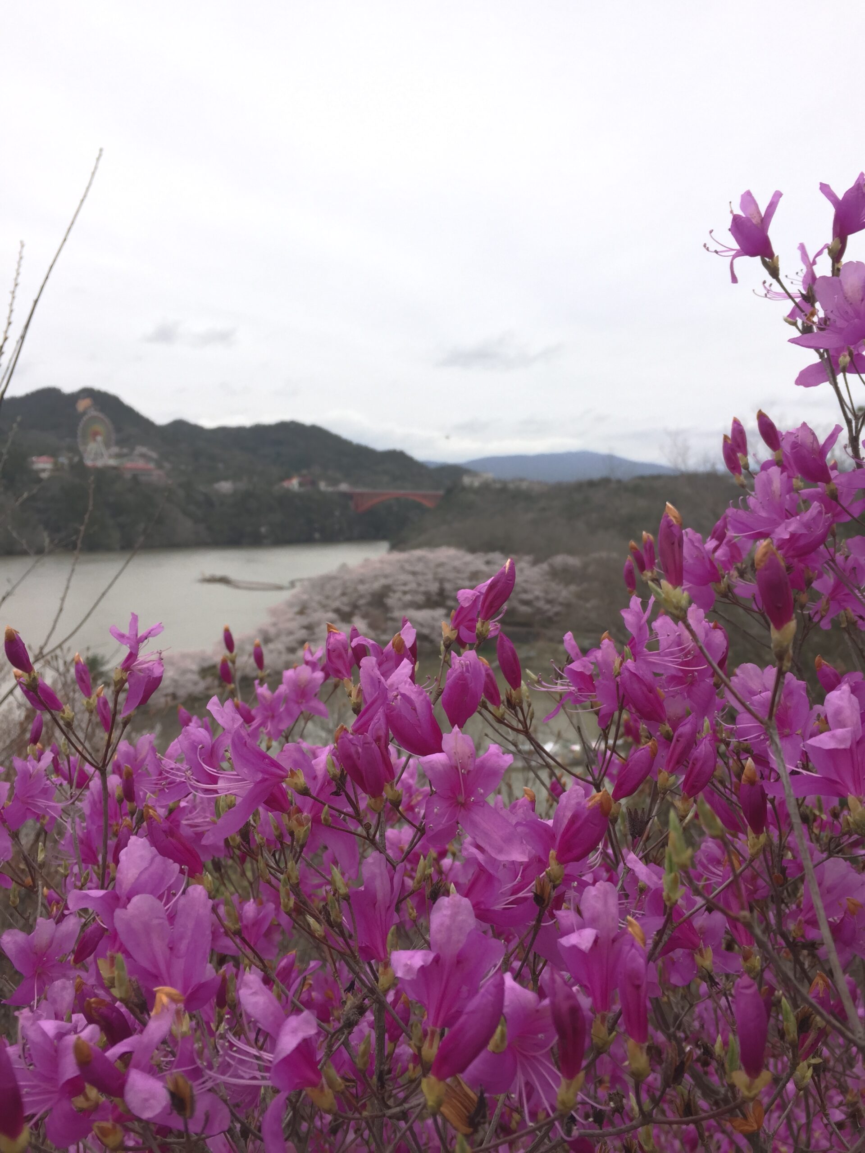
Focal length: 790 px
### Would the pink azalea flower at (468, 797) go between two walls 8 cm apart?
Yes

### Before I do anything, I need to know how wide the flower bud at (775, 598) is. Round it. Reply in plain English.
A grasp on the flower bud at (775, 598) requires a jaw opening of about 1 cm.

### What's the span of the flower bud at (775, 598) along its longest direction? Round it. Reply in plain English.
Based on the photo, the length of the flower bud at (775, 598) is estimated at 4 cm.

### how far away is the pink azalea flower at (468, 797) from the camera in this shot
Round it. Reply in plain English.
As far as I can tell, the pink azalea flower at (468, 797) is 27 cm from the camera.

